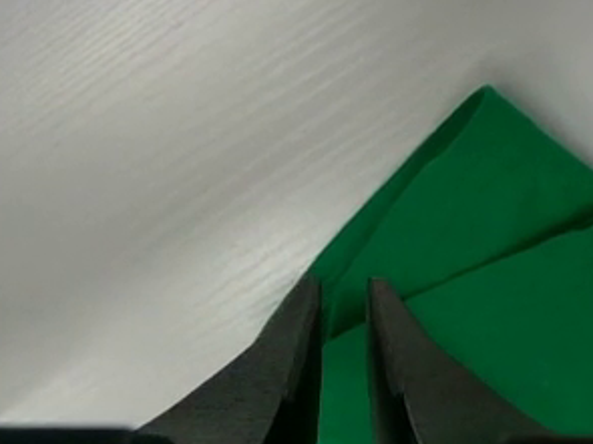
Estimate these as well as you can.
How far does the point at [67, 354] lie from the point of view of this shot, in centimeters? roughly 31.8 cm
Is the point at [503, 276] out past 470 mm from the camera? no
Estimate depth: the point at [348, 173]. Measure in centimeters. roughly 27.4 cm
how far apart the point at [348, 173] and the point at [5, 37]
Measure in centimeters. roughly 13.6 cm
